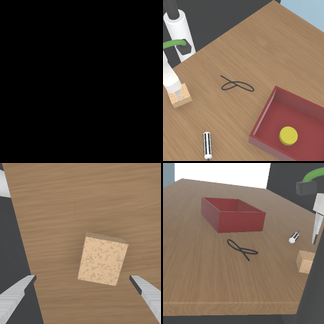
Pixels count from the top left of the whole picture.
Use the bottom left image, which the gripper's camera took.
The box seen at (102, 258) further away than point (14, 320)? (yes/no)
No
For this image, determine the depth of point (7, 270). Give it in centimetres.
About 126.1 cm
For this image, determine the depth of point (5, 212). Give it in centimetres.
About 109.5 cm
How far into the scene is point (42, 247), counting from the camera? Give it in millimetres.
About 191 mm
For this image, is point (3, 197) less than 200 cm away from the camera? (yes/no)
Yes
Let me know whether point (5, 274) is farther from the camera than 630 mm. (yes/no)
Yes
